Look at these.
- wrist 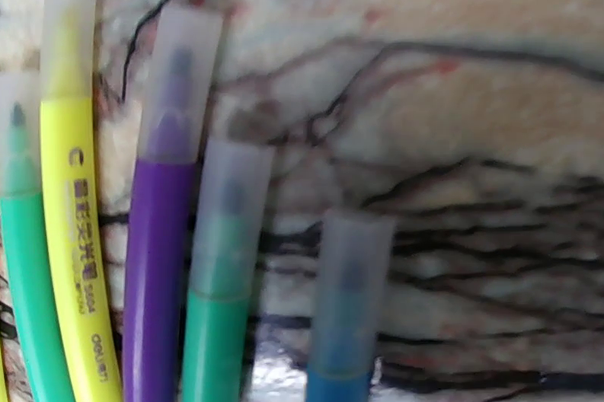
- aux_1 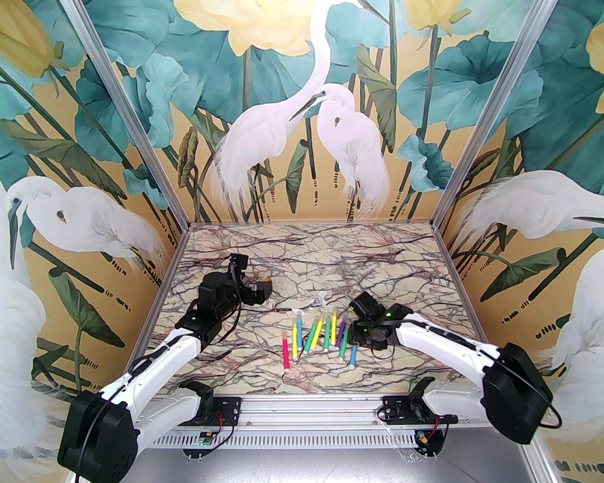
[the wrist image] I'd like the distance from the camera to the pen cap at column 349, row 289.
The depth is 112mm.
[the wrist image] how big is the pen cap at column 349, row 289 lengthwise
38mm end to end.
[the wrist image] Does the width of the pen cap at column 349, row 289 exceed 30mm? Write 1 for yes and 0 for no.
0
